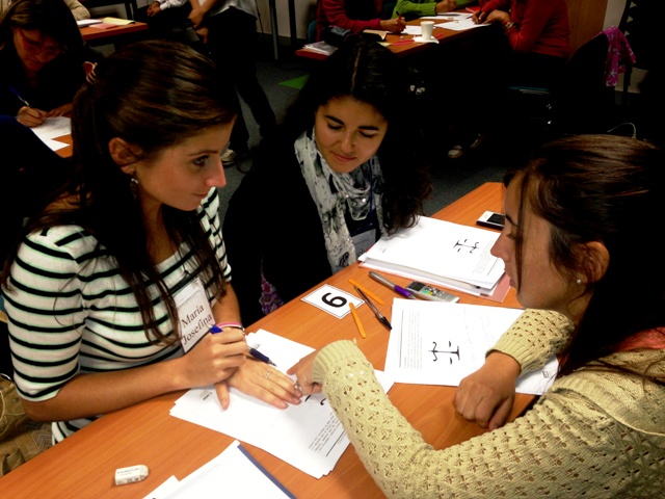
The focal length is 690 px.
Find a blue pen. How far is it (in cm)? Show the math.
Pixel: (249, 348)
Edges: (211, 327), (276, 366)
Span in the image = sqrt((276 - 211)^2 + (366 - 327)^2) = 76 px
Real span: about 10.9 cm
Depth = focal length * real span / span in the image = 690 * 10.9 / 76 = 99.0 cm
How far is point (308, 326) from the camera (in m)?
1.059
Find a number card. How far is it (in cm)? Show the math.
Pixel: (331, 300)
Edges: (304, 296), (362, 303)
Span in the image = sqrt((362 - 304)^2 + (303 - 296)^2) = 58 px
Real span: about 9.3 cm
Depth = focal length * real span / span in the image = 690 * 9.3 / 58 = 110.6 cm
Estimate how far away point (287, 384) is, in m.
0.935
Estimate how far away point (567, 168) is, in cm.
79.0
